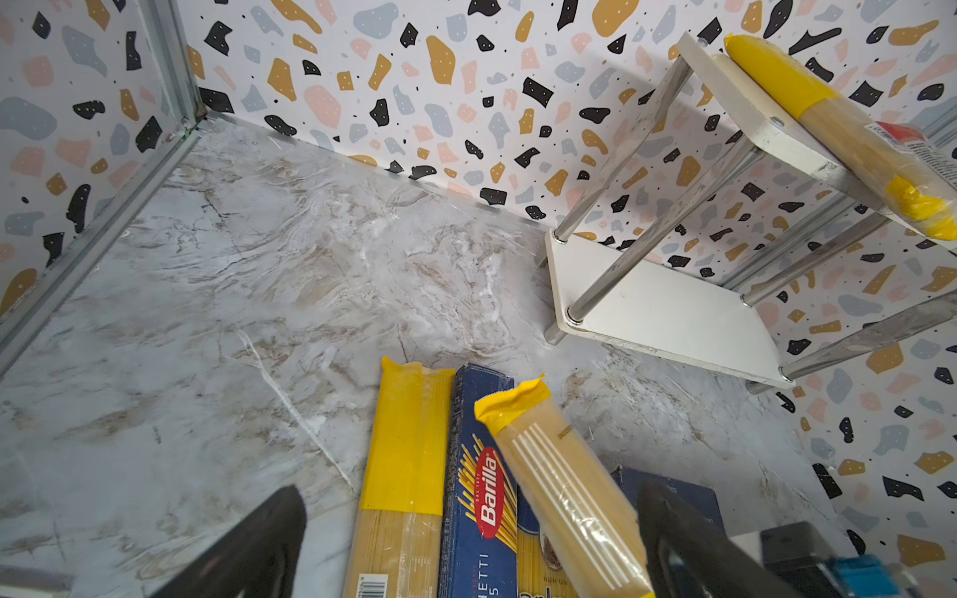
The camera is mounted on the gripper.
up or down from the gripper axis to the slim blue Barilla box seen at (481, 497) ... down
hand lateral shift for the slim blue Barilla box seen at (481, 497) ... 8 millimeters right
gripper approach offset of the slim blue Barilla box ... 161 millimeters
